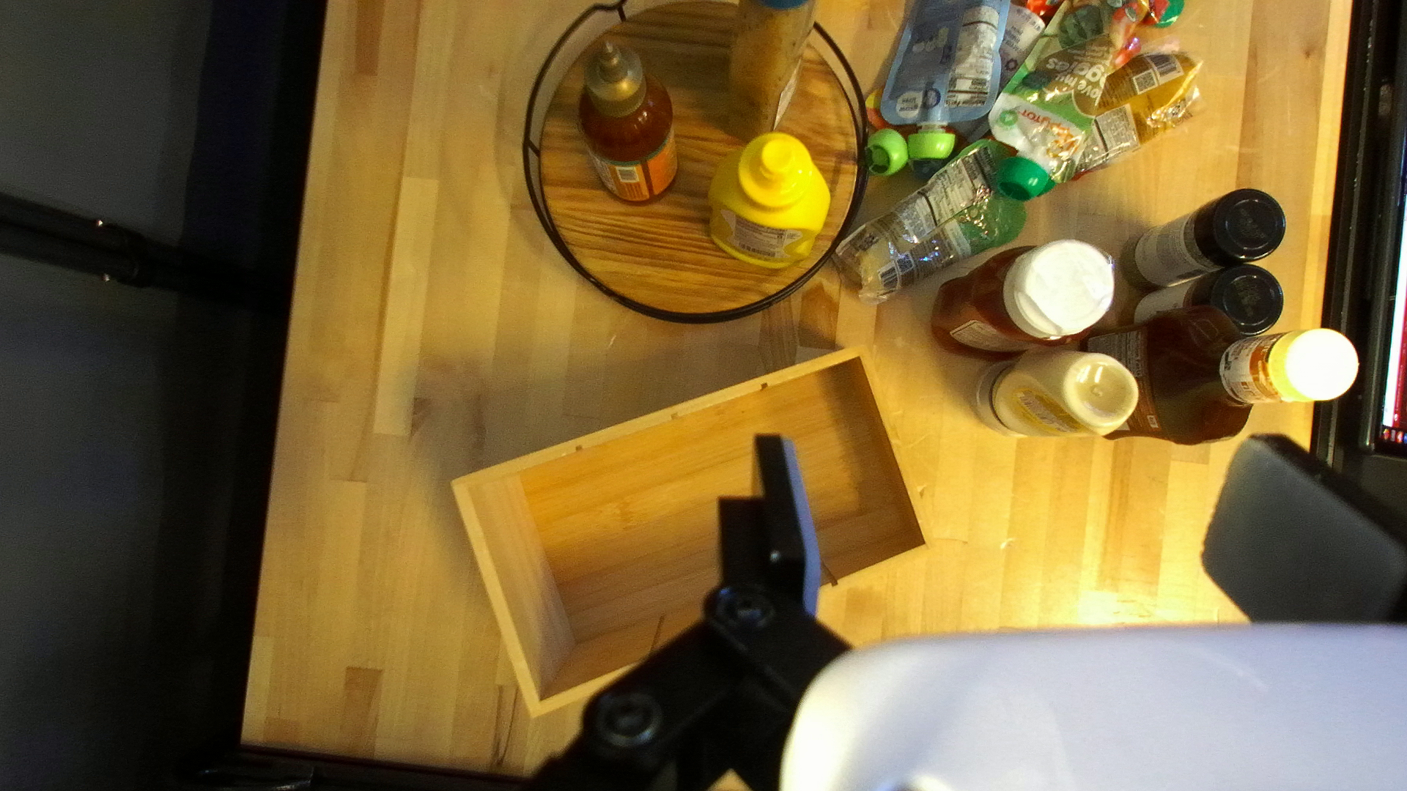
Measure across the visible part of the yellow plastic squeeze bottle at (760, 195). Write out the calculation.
Physical span ≈ 6.8 cm
Edge pixels: (713, 179), (824, 218)
Span in pixels = sqrt((824 - 713)^2 + (218 - 179)^2) = 118 px
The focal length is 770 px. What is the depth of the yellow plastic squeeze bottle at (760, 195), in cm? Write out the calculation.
Depth = focal length * physical span / span in pixels = 770 * 6.8 / 118 = 44.4 cm
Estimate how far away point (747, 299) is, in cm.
55.4
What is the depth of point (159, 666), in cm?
68.3
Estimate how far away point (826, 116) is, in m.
0.551
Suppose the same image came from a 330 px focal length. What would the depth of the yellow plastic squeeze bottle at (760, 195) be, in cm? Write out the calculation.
Depth = focal length * physical span / span in pixels = 330 * 6.8 / 118 = 19.0 cm
